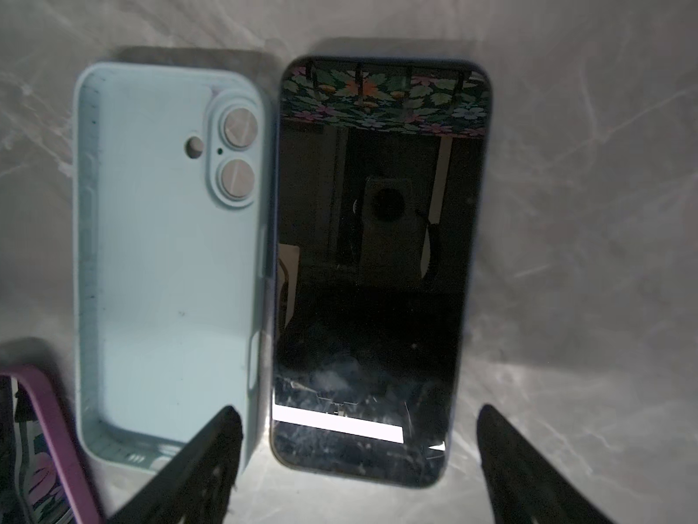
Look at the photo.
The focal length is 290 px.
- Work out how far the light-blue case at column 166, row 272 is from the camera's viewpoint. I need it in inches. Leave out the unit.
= 4.9
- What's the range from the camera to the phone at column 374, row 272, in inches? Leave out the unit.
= 4.3
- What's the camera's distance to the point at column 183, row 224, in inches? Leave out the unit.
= 4.7
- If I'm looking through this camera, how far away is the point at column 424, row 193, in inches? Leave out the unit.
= 4.1
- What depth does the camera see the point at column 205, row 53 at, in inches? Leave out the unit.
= 4.3
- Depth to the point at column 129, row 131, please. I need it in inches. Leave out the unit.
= 4.6
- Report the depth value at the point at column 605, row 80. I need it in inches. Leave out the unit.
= 3.8
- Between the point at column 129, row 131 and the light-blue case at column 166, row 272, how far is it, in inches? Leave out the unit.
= 2.1
